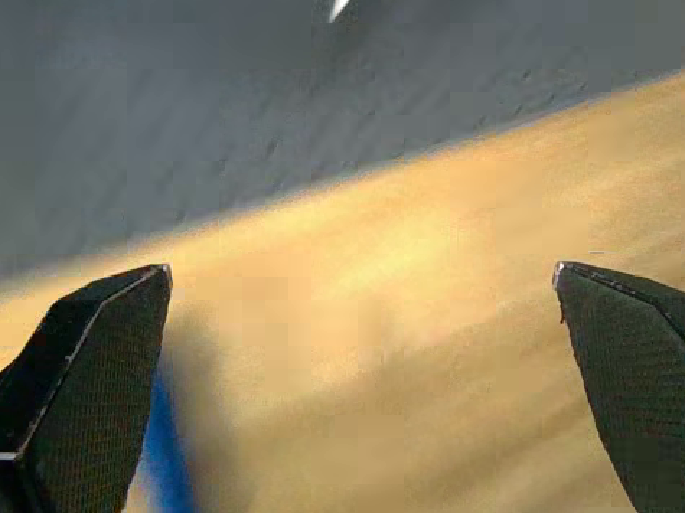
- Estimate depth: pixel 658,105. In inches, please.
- Approximately 11.7 inches.
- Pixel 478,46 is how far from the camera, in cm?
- Pixel 478,46 sits about 28.8 centimeters away.
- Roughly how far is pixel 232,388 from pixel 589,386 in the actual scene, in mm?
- About 128 millimeters apart.
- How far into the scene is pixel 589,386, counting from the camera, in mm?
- About 97 millimeters.
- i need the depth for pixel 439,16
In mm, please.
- 263 millimeters, roughly.
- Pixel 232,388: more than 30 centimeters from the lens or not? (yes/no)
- no
